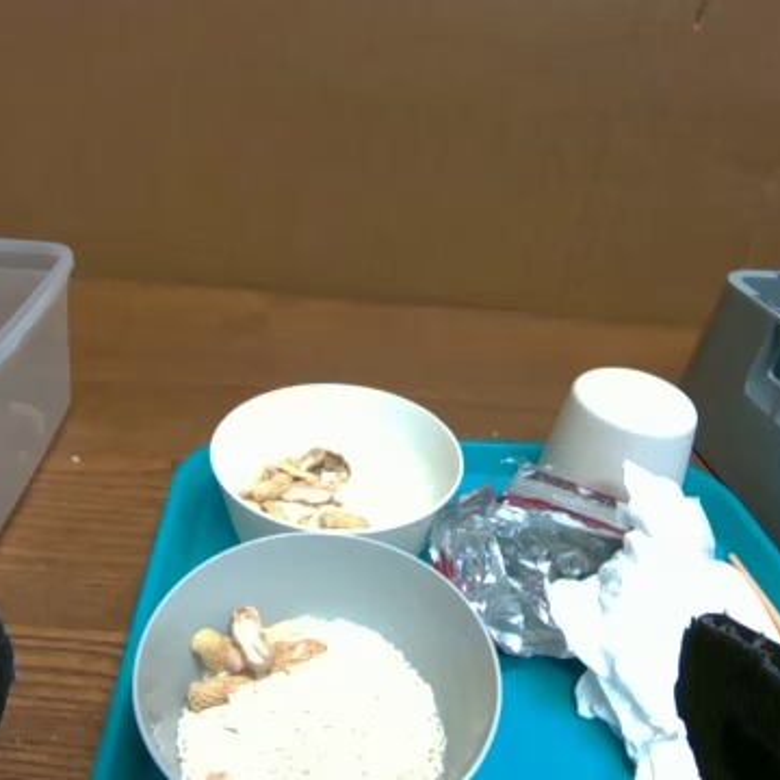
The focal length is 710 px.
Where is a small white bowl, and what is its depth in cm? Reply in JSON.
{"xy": [356, 421], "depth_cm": 38.7}
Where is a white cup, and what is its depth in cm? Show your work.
Location: (627, 421)
Edges: (562, 411), (689, 454)
Span in pixels = √((689 − 562)² + (454 − 411)²) = 134 px
Real span ≈ 5.8 cm
Distance from the camera = focal length × real span ÷ span in pixels = 710 × 5.8 ÷ 134 = 30.7 cm
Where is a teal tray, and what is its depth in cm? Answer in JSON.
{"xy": [553, 746], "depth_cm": 26.0}
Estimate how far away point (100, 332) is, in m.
0.525
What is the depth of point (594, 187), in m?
0.567
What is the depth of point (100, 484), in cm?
37.6
